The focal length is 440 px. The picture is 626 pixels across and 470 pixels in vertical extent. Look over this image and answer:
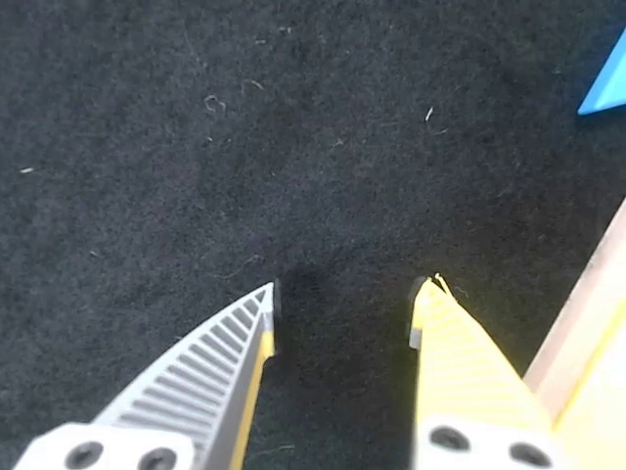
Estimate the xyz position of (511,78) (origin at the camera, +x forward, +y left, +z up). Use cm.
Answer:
(13.0, -6.0, 4.4)

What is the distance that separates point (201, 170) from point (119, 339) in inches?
2.12

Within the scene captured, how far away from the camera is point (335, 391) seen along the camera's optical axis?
0.134m

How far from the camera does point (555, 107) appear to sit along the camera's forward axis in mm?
131

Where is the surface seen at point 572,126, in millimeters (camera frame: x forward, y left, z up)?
(132, -79, 30)

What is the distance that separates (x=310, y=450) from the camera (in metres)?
0.134

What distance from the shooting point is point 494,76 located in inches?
5.10

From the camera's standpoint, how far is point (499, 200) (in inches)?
5.20

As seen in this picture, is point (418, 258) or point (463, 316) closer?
point (463, 316)

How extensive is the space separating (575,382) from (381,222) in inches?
2.95

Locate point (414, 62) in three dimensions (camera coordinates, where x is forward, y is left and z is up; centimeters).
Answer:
(12.8, -3.2, 4.8)

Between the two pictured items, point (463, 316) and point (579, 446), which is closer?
point (463, 316)

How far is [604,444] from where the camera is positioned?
135mm

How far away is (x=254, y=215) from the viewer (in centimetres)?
12.9

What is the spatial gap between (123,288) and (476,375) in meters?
0.095

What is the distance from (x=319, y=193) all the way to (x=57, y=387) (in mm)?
94

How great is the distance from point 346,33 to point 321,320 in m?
0.083

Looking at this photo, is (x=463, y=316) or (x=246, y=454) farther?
(x=246, y=454)

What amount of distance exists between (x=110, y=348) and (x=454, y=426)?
0.318 feet

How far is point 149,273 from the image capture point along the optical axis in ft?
0.421

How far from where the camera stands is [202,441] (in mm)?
74
